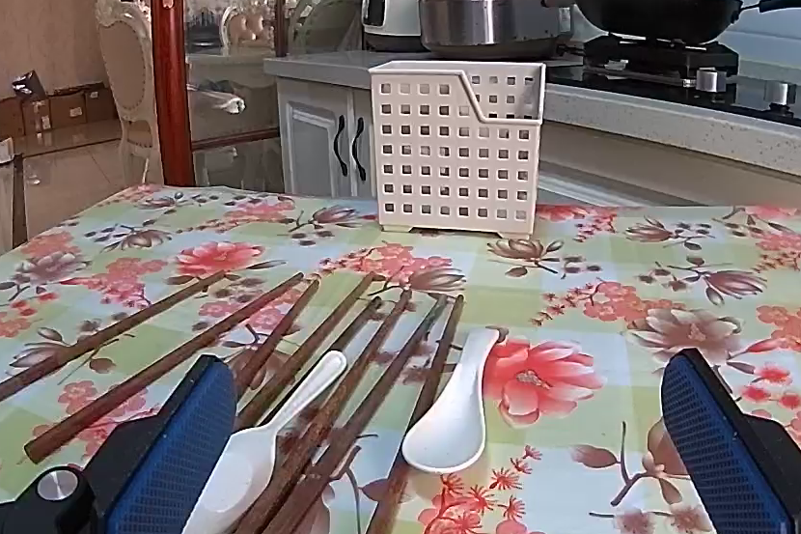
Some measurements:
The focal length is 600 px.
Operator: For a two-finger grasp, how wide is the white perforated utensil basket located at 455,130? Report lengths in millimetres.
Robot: 142
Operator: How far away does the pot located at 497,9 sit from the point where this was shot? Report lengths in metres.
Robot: 1.156
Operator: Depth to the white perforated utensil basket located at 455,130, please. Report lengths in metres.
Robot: 0.496
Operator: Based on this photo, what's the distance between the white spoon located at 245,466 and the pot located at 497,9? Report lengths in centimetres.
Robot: 107.8
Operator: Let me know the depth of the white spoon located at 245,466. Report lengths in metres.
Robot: 0.222
